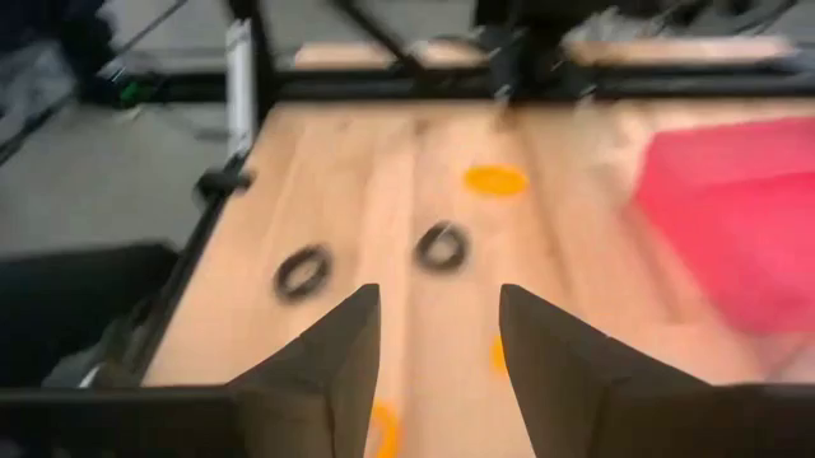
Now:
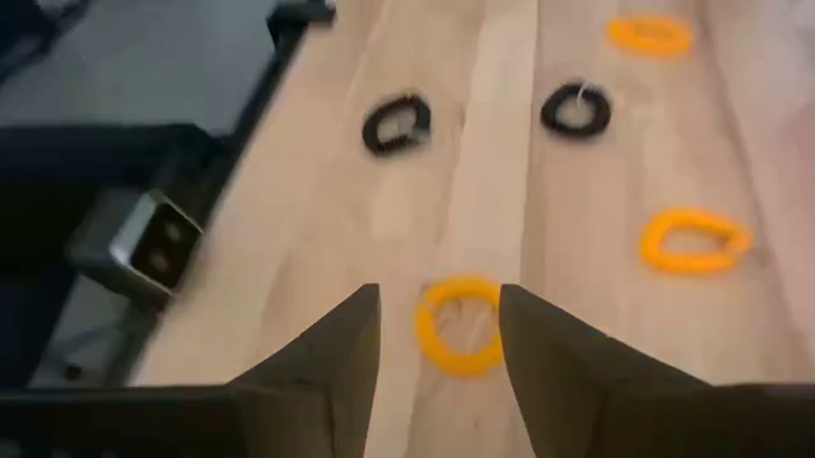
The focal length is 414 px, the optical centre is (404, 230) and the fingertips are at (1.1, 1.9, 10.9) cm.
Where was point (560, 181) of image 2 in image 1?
[432, 309]
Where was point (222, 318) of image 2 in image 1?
out of view
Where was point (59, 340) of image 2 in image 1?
out of view
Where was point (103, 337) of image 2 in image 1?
out of view
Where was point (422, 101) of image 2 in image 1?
[324, 250]
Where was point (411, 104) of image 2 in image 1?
[316, 255]
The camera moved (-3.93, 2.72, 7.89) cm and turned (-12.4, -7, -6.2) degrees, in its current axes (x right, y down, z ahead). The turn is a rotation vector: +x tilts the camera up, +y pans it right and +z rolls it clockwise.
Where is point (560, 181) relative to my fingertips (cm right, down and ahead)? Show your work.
Same point in image 1: (432, 309)
Lens distortion: small
Without the rotation = (432, 309) rotated by (12.4, 7, 6.2) degrees = (479, 224)
Parallax in x = 479 − 560 = -81 px
Pixels from centre = 479 − 404 = 75 px
Depth = (focal length × move right − pixels from centre × move ahead) ÷ parallax = (414 × (-3.93) − 75 × 7.89) ÷ (-81) = (-1627.02 − 591.75) ÷ (-81) = -2218.77 ÷ (-81) = 27.4 cm
Right of the camera = (x − centre x) × depth ÷ focal length = (560 − 404) × 27.4 ÷ 414 = 10.3 cm
Down from the camera = (y − centre y) × depth ÷ focal length = (181 − 230) × 27.4 ÷ 414 = -3.2 cm
Offset = (right, down, depth) − fingertips = (10.3, -3.2, 27.4) − (1.1, 1.9, 10.9) = (9.2, -5.1, 16.5) cm
Between the fingers? no
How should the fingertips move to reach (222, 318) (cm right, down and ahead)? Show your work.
Same point in image 1: out of view, so can't triangulate
Estimated depth ≈ 23.1 cm
Right of the camera ≈ -10.3 cm
Down from the camera ≈ 5.0 cm
Offset = (right, down, depth) − fingertips = (-10.3, 5.0, 23.1) − (1.1, 1.9, 10.9) = (-11.4, 3.1, 12.2) cm
Between the fingers? no
